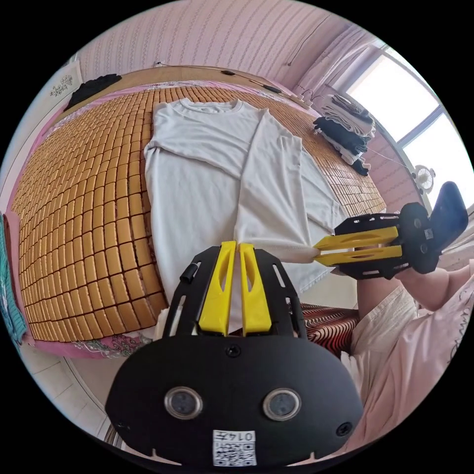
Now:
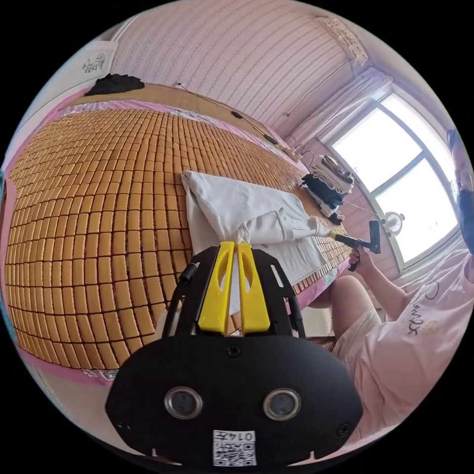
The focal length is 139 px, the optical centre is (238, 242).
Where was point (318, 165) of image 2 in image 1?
[329, 105]
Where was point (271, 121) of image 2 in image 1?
[272, 73]
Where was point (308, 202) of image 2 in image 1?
[325, 148]
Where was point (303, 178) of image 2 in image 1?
[315, 122]
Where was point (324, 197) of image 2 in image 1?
[343, 141]
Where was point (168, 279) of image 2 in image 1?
[127, 247]
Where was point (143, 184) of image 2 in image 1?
[112, 160]
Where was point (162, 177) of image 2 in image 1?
[129, 148]
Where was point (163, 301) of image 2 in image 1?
[121, 271]
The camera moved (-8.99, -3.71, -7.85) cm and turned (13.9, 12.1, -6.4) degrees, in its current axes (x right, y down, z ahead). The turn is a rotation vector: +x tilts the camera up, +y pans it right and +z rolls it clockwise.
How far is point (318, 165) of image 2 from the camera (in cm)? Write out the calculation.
In image 1: (329, 105)
Lens distortion: too large to triangulate
Estimated depth ≈ 76.3 cm
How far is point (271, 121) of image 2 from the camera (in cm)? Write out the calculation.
In image 1: (272, 73)
Lens distortion: too large to triangulate
Estimated depth ≈ 164.8 cm
